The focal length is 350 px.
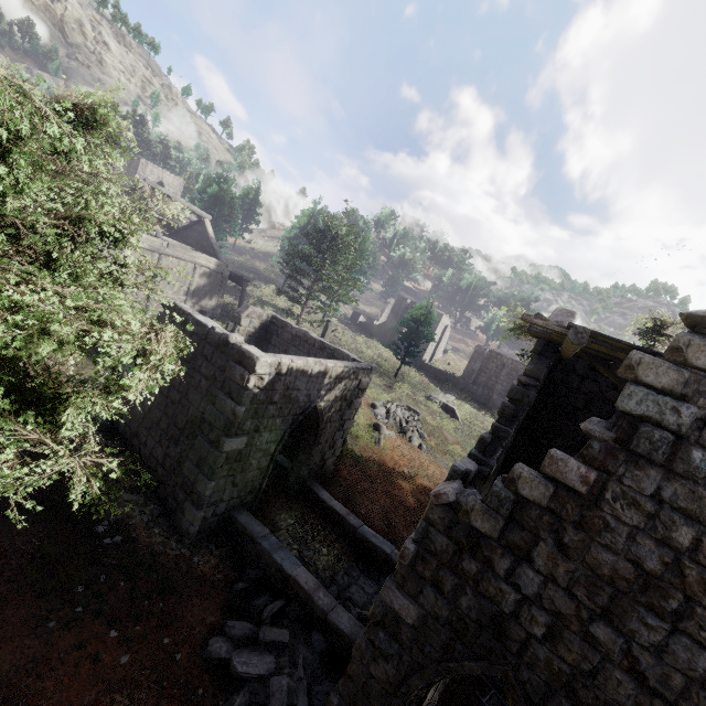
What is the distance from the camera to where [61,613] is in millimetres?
6406

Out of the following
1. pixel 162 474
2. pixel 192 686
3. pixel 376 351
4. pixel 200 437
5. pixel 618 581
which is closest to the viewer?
pixel 618 581

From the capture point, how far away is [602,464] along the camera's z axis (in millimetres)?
4672

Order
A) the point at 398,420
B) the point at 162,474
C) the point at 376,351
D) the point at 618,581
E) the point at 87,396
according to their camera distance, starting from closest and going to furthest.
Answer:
the point at 87,396 < the point at 618,581 < the point at 162,474 < the point at 398,420 < the point at 376,351

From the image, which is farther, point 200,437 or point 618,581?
point 200,437

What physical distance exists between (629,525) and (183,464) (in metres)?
9.24

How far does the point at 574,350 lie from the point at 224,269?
79.0 ft

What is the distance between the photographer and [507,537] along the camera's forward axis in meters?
5.18

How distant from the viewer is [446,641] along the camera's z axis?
5.51 meters

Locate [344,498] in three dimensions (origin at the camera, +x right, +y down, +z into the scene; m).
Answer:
(-0.31, 5.42, 13.20)

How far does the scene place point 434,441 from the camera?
919 inches

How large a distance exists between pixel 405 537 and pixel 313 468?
174 inches

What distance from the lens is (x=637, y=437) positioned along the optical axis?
14.6 feet

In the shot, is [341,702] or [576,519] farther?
[341,702]

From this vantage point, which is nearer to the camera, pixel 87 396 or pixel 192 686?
pixel 87 396

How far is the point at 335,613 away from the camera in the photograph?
7957 millimetres

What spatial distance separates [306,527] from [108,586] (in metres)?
5.29

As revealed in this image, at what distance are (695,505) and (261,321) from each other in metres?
14.1

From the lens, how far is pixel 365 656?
618cm

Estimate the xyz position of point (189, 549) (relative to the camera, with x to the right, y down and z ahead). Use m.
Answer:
(-4.07, 4.89, 8.77)

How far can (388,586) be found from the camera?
6035mm

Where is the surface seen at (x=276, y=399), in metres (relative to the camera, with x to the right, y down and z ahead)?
(-2.02, 1.24, 9.31)

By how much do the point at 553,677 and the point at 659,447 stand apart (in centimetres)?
343
